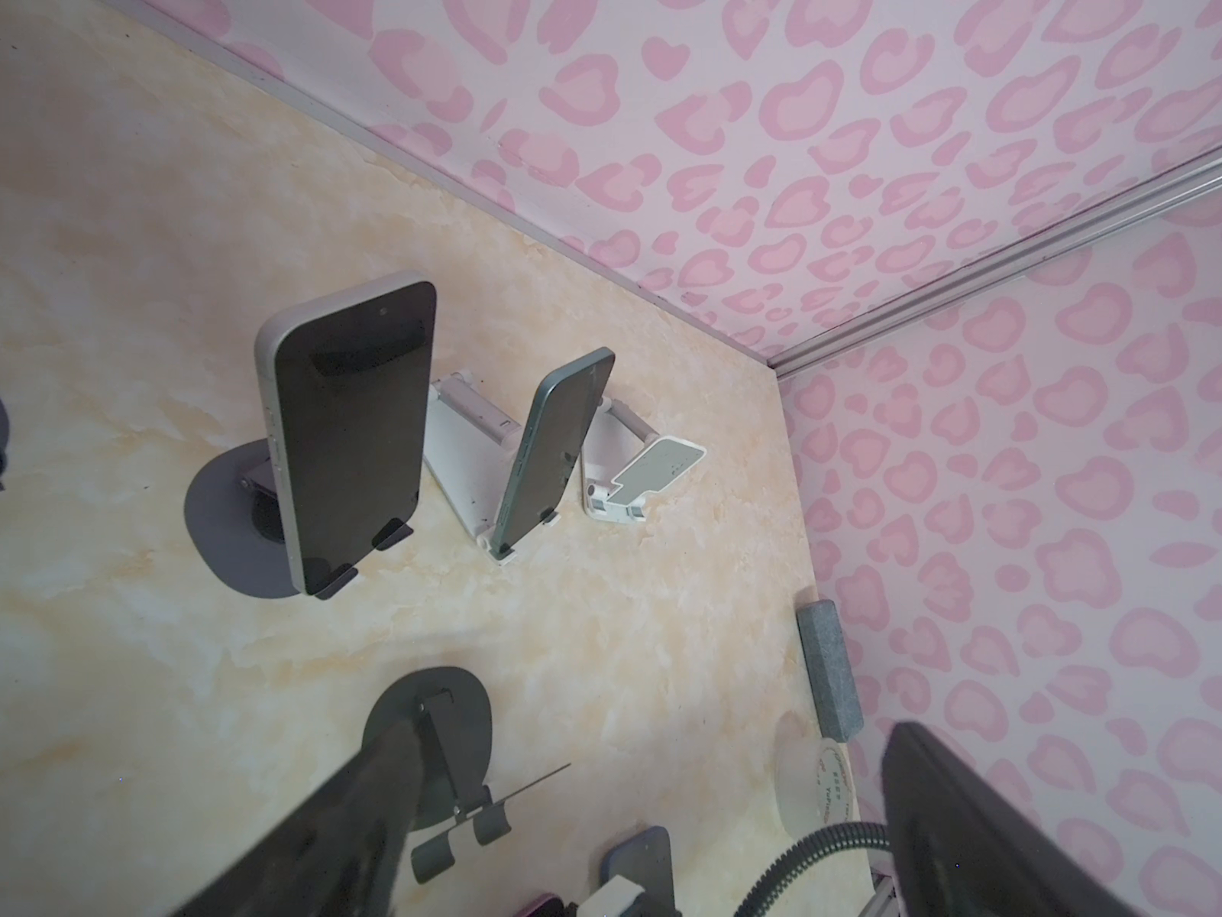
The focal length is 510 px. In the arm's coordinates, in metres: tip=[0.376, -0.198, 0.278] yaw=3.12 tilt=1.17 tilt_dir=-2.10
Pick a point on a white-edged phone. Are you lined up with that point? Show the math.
White-edged phone: at (345, 348)
Where the gripper would land if lowered vertically: (246, 738)
Offset right in the picture ~ -0.043 m, ignoring height (the point only appears right of the landing spot because of the viewpoint)
Offset up in the picture ~ 0.115 m
Picture right, in the arm's axes = (cos(yaw), sin(yaw)) = (cos(3.12), sin(3.12)) = (-1.000, 0.022)
Picture up, in the arm's axes = (-sin(yaw), cos(yaw)) = (-0.022, -1.000)
Move = offset right * picture right + offset up * picture up = -0.043 * (-1.000, 0.022) + 0.115 * (-0.022, -1.000) = (0.040, -0.116) m
Goal = tip + move = (0.376, -0.198) + (0.040, -0.116) = (0.416, -0.314) m
Distance to move = sqrt(0.040**2 + (-0.116)**2) = 0.123 m
Lined up (within 0.02 m)? 0.123 >= 0.02, so no
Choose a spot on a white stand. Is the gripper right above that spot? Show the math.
White stand: at (635, 460)
Where the gripper would land if lowered vertically: (246, 738)
Offset right in the picture ~ 0.197 m
Offset up in the picture ~ 0.191 m
Picture right, in the arm's axes = (cos(yaw), sin(yaw)) = (cos(3.12), sin(3.12)) = (-1.000, 0.022)
Picture up, in the arm's axes = (-sin(yaw), cos(yaw)) = (-0.022, -1.000)
Move = offset right * picture right + offset up * picture up = 0.197 * (-1.000, 0.022) + 0.191 * (-0.022, -1.000) = (-0.201, -0.187) m
Goal = tip + move = (0.376, -0.198) + (-0.201, -0.187) = (0.175, -0.385) m
Distance to move = sqrt((-0.201)**2 + (-0.187)**2) = 0.275 m
Lined up (within 0.02 m)? 0.275 >= 0.02, so no
